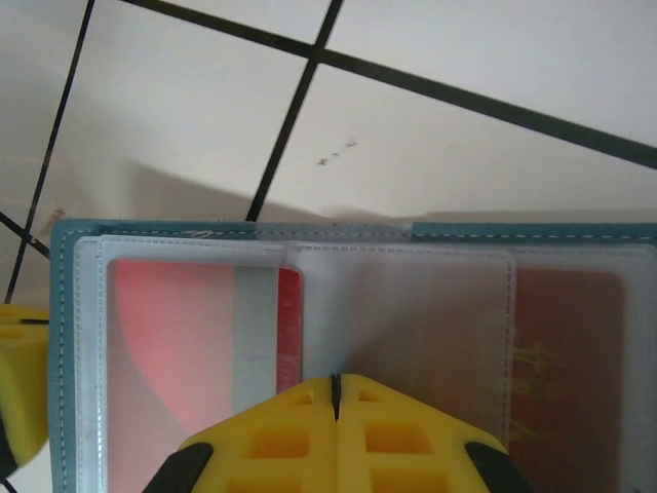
Give me the direct distance from the spot at pixel [397, 229] to the darker red card at [570, 349]. Measure in cm.
4.3cm
Check which of the spot at pixel [397, 229] and the spot at pixel [285, 453] is farther from the camera.
the spot at pixel [397, 229]
How far is the spot at pixel [16, 359] from where the picture was taken (cm)?
10.7cm
Out of the darker red card at [570, 349] and the spot at pixel [331, 153], which is closer in?
the darker red card at [570, 349]
Based on this photo, what's the distance between the spot at pixel [331, 153] and the spot at pixel [285, 453] (cm)?
7.2cm
